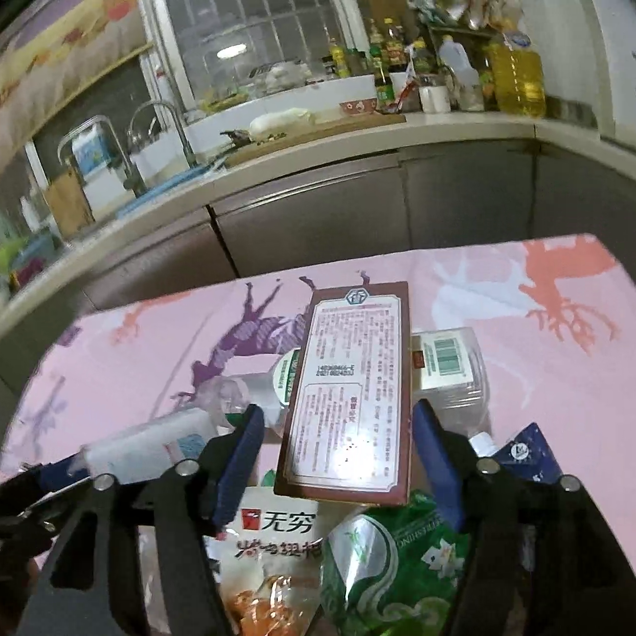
For a two-finger grasp, how wide is the brown box?
5.6 cm.
How far is the snack packet located at <276, 533> from me, looking through this camera?
14.6 cm.
